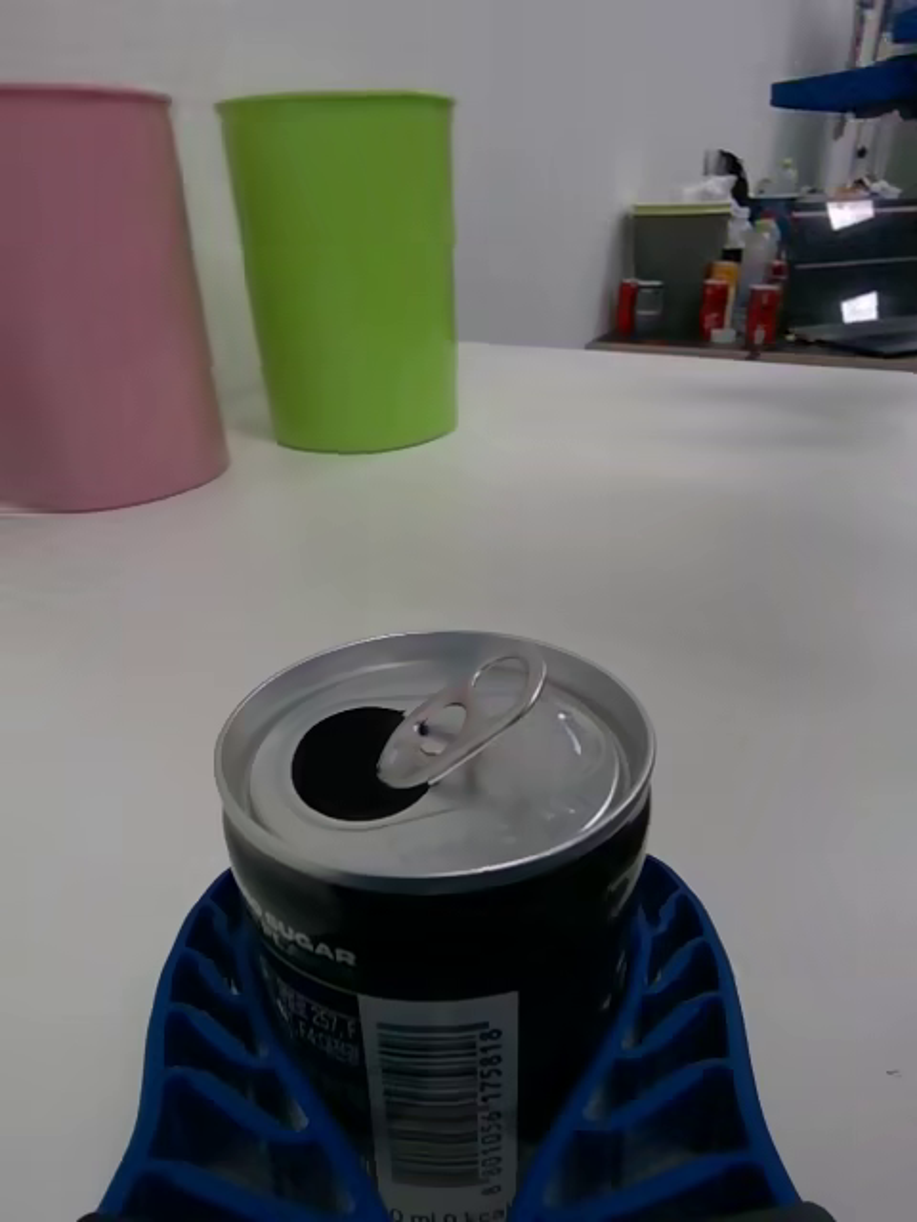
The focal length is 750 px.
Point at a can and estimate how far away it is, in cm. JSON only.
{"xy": [765, 302], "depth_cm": 144.0}
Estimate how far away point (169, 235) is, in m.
0.442
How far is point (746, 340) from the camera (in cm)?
149.5
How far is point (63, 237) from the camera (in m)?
0.403
